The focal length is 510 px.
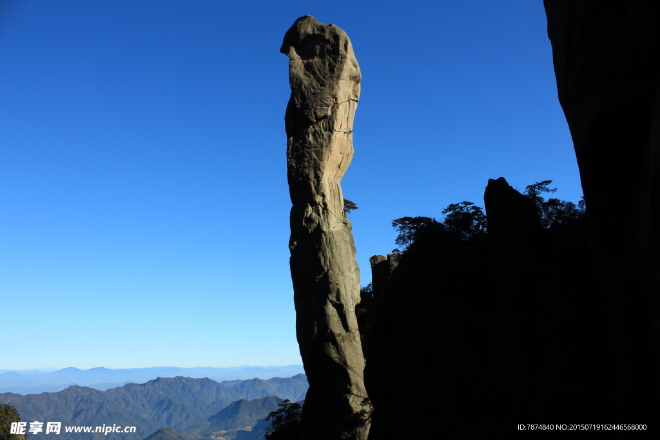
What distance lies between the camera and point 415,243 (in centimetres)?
1944

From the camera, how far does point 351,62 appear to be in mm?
30234

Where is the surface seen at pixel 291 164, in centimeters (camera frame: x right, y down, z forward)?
(-222, -316, 2903)

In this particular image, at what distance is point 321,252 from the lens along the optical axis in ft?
89.6

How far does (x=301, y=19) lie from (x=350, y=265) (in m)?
15.5

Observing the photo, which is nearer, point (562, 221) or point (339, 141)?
point (562, 221)

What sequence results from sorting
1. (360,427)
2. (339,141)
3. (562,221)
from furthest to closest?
(339,141), (360,427), (562,221)

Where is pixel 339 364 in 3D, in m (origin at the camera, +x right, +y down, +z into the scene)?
(0.48, 7.41, 26.19)

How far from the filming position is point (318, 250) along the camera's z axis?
90.0 feet

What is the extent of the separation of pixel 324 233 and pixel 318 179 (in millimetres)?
3071

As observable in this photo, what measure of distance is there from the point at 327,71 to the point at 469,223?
14.4m

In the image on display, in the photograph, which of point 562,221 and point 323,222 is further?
point 323,222

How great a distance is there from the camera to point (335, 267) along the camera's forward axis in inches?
1073

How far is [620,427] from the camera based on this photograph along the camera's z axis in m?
10.7

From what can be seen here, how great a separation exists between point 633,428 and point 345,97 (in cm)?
2299

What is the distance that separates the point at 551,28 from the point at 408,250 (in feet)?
30.0

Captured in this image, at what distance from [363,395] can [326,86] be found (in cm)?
1718

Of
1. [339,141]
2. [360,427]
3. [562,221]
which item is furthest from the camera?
[339,141]

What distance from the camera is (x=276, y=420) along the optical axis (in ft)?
112

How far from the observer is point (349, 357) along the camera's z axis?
26.3 meters

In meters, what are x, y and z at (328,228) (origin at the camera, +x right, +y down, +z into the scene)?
(-0.09, 0.45, 27.67)

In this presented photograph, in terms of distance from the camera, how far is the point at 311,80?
29.7 m

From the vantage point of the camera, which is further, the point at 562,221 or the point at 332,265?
the point at 332,265
